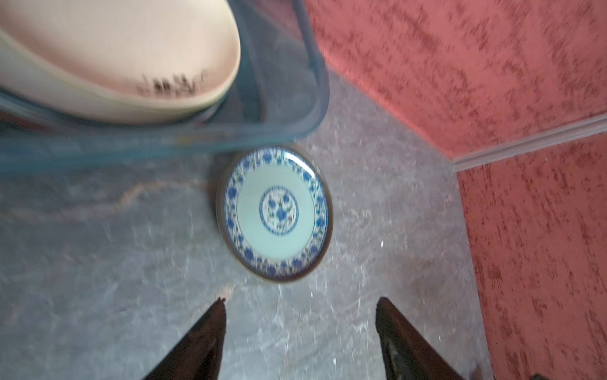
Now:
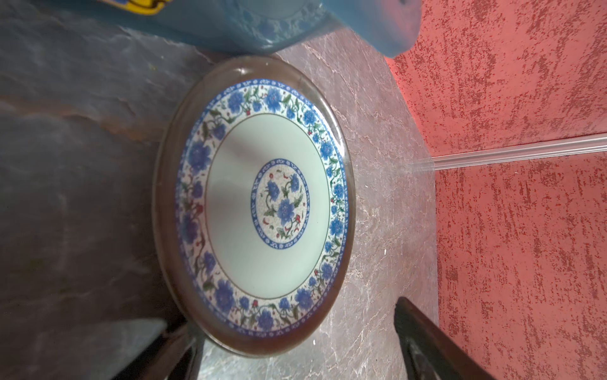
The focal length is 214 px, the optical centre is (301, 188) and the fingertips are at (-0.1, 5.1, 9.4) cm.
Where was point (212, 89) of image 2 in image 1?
[235, 161]
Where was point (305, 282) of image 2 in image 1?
[298, 254]
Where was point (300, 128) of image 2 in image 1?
[287, 168]
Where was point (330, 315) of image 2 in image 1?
[323, 280]
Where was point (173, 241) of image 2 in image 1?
[224, 226]
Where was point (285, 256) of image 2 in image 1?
[282, 239]
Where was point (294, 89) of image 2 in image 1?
[279, 148]
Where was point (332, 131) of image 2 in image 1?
[309, 165]
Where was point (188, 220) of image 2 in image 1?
[230, 220]
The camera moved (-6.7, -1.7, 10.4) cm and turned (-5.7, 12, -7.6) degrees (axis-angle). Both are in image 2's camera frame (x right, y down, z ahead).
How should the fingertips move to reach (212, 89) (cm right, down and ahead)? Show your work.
Same point in image 1: (235, 161)
Lens distortion: small, but non-square pixels can throw off triangulation
Depth ≈ 9.5 cm
Right of the camera ≈ -3.9 cm
Down from the camera ≈ -4.1 cm
From the fingertips = (right, down, depth) − fingertips = (-3.9, -4.1, 9.5) − (-0.1, 5.1, 9.4) = (-3.8, -9.2, 0.1) cm
Between the fingers? no
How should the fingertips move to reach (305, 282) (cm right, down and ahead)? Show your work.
Same point in image 1: (298, 254)
Lens distortion: small
Without the rotation = (298, 254) rotated by (5.7, -12, 7.6) degrees = (246, 229)
Parallax in x = 246 − 305 = -59 px
Pixels from centre = 246 − 301 = -55 px
Depth = (focal length × move right − pixels from centre × move ahead) / parallax = (214 × (-6.7) − (-55) × 10.4) / (-59) = (-1433.8 − (-572)) / (-59) = -861.8 / (-59) = 14.6 cm
Right of the camera ≈ 0.3 cm
Down from the camera ≈ 6.0 cm
From the fingertips = (right, down, depth) − fingertips = (0.3, 6.0, 14.6) − (-0.1, 5.1, 9.4) = (0.4, 0.9, 5.2) cm
Between the fingers? no
